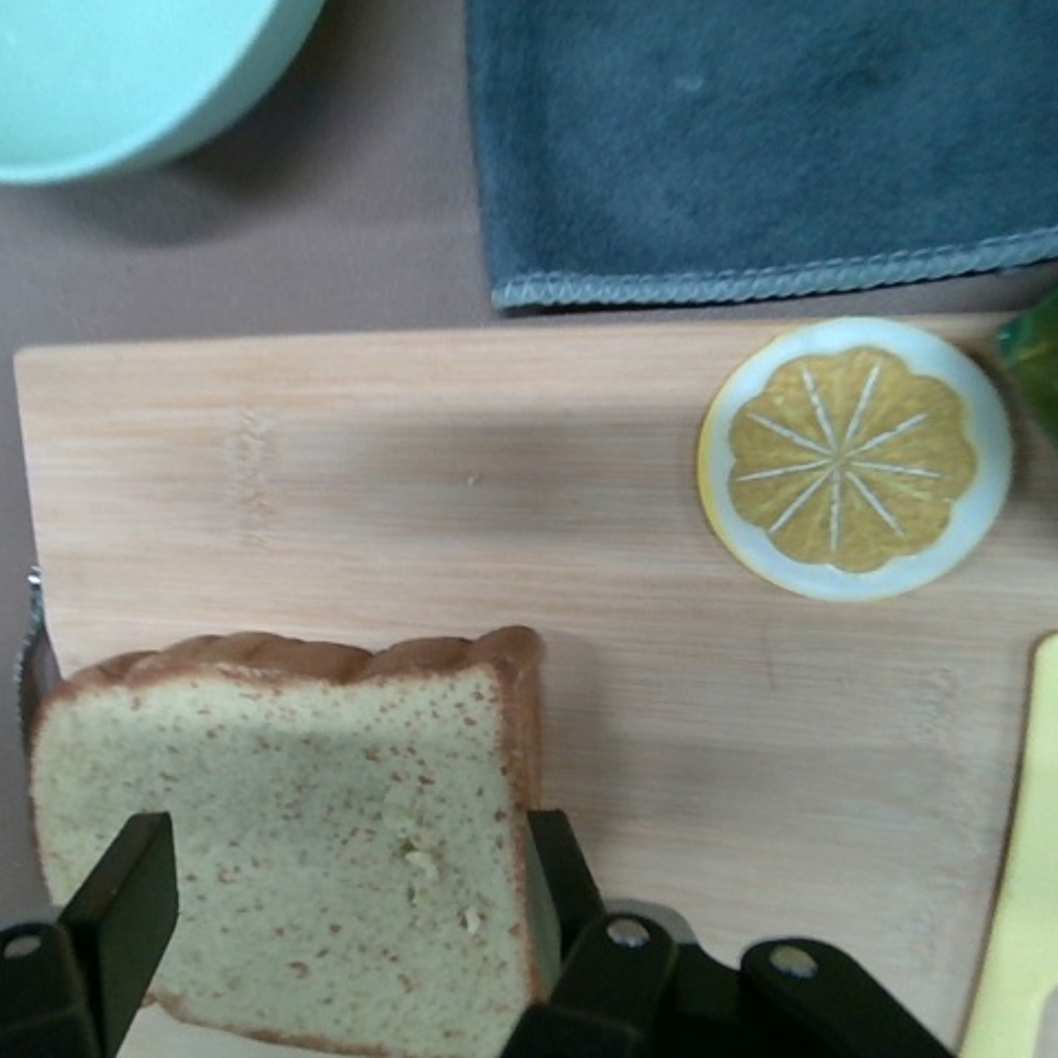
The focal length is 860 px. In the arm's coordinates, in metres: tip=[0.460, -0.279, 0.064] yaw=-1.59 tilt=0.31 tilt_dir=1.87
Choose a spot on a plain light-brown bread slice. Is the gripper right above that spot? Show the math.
Plain light-brown bread slice: pixel (344, 787)
Spot straight below the gripper: (410, 747)
Gap right in the image ~ -0.018 m
Gap up in the image ~ -0.013 m
Image right, in the arm's axes = (cos(yaw), sin(yaw)) = (cos(-1.59), sin(-1.59)) = (-0.019, -1.000)
Image up, in the arm's axes = (-sin(yaw), cos(yaw)) = (1.000, -0.019)
Move = gap right * image right + gap up * image up = -0.018 * (-0.019, -1.000) + (-0.013) * (1.000, -0.019) = (-0.013, 0.018) m
Goal = tip + move = (0.460, -0.279) + (-0.013, 0.018) = (0.447, -0.261) m
Length of the move = sqrt((-0.013)**2 + 0.018**2) = 0.022 m
Lined up (within 0.02 m)? 0.022 >= 0.02, so no
